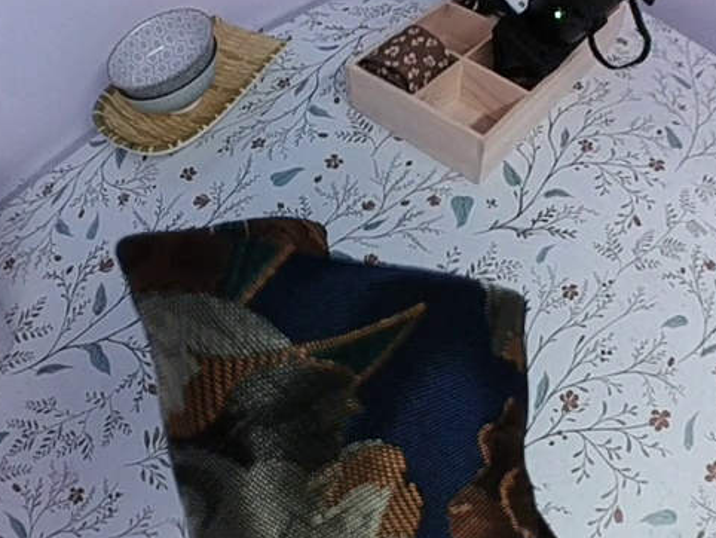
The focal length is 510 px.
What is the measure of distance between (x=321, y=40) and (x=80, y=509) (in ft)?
1.746

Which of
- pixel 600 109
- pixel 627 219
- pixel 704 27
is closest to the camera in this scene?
pixel 627 219

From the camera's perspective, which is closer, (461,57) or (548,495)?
(548,495)

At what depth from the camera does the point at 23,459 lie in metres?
0.339

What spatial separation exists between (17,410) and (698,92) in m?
0.773

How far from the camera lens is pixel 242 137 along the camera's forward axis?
0.482m

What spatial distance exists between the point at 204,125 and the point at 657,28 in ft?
1.895

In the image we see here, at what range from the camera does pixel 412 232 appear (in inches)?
16.20

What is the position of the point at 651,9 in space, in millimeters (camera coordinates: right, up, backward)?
(434, 382, -595)

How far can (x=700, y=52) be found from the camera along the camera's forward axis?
1.669 feet

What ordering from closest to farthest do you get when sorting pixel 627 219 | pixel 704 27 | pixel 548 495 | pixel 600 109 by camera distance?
pixel 548 495, pixel 627 219, pixel 600 109, pixel 704 27

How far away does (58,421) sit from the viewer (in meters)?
0.355

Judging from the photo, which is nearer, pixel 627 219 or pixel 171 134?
pixel 627 219

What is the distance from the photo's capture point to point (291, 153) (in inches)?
18.36

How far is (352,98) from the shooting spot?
0.474m

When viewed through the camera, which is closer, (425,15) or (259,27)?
(425,15)

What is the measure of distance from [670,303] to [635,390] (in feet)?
0.275

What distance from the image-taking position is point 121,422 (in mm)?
352

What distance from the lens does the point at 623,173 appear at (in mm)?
424

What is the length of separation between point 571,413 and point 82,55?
57.7 centimetres

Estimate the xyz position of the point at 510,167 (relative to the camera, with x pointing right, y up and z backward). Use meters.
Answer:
(0.137, 0.091, -0.436)

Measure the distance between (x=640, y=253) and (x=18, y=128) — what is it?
0.639 meters

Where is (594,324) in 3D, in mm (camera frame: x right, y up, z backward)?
(180, -45, -358)
